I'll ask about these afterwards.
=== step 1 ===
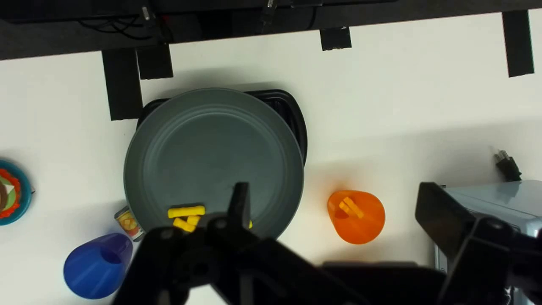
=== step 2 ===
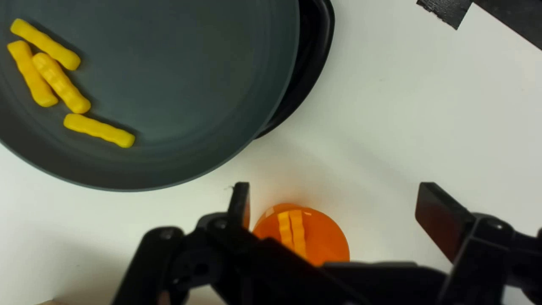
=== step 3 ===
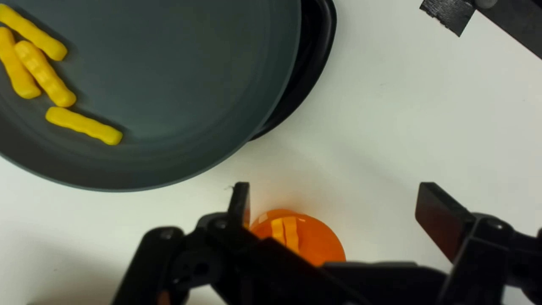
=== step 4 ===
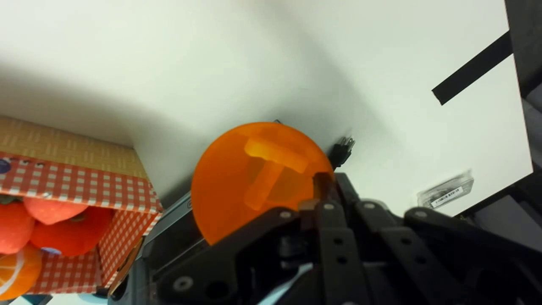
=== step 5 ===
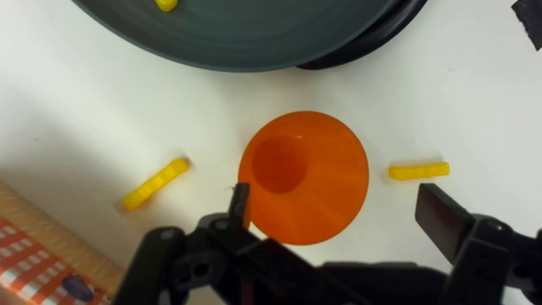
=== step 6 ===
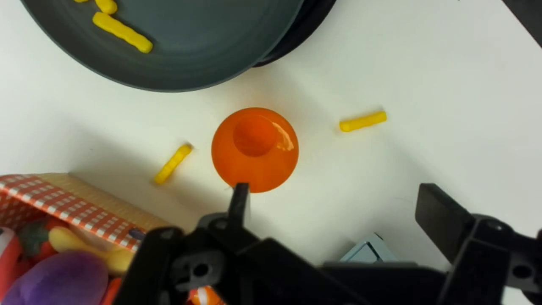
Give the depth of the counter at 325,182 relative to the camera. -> 0.369 metres
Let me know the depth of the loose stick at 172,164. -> 0.340 metres
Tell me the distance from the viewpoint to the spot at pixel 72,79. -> 0.319 metres
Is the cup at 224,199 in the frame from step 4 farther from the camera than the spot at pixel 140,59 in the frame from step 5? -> no
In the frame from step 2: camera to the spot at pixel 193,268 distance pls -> 0.113 metres
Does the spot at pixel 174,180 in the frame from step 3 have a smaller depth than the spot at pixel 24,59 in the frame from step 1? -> yes
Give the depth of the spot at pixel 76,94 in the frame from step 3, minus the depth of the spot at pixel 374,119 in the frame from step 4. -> -0.210 metres
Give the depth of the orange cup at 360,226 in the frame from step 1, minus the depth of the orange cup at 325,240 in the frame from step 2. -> 0.216 metres
